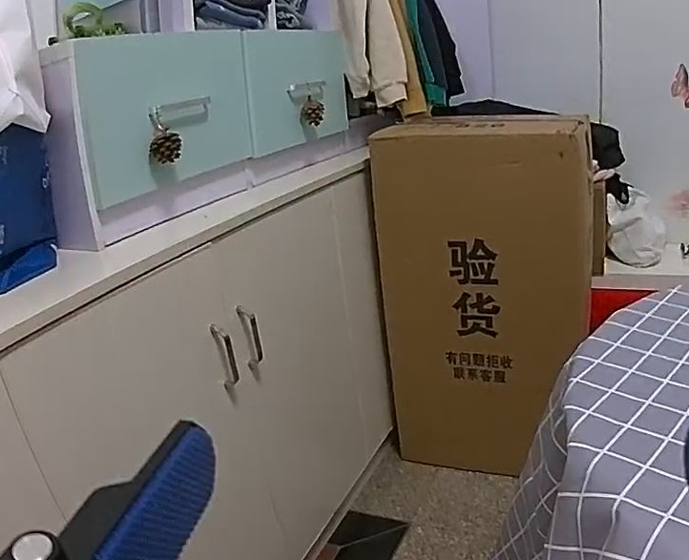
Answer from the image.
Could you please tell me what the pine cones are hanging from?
The pine cones are hanging from the handles of the mint-green drawers.
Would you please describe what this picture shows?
It shows a corner of a room with pale storage units, a big brown carton with Chinese writing, some clothes and a grey checked cloth.
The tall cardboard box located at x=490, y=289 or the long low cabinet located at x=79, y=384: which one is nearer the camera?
The long low cabinet
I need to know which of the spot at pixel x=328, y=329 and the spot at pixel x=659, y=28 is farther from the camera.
The spot at pixel x=659, y=28
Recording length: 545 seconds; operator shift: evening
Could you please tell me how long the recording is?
The recording is 545 seconds long.
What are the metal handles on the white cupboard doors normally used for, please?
Opening and closing the doors
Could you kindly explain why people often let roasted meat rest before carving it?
Resting helps the meat hold on to its juices when it is cut.
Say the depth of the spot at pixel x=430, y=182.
About 1155 mm
